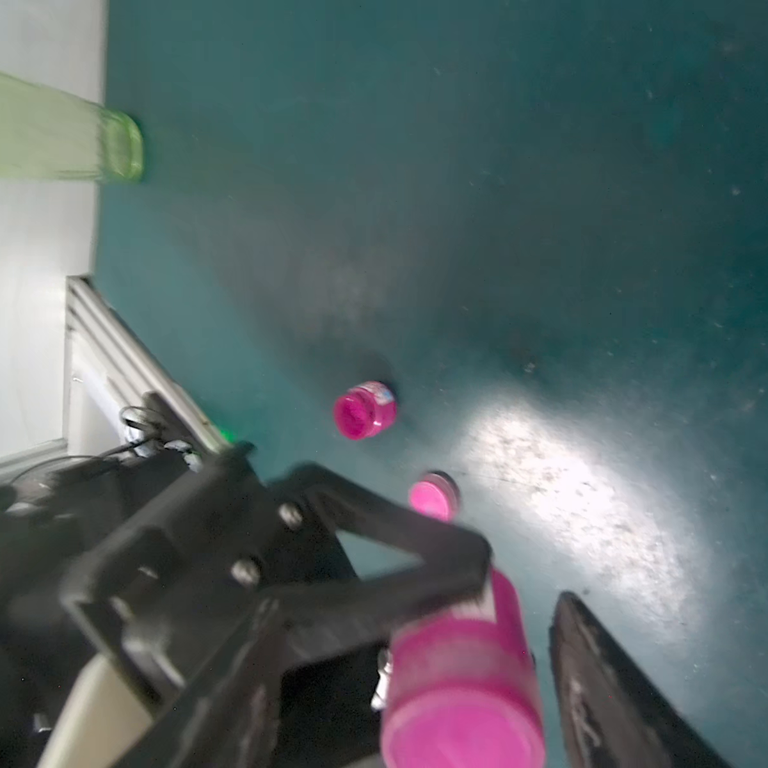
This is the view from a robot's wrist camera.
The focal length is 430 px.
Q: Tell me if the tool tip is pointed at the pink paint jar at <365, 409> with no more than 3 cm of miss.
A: no
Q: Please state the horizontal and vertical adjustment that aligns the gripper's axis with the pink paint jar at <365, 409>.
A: left 3.1 cm / down 6.1 cm
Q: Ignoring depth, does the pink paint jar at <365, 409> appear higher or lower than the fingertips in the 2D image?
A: higher
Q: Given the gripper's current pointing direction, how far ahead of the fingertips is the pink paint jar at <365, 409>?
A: about 18.7 cm
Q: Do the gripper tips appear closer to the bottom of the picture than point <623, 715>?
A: no
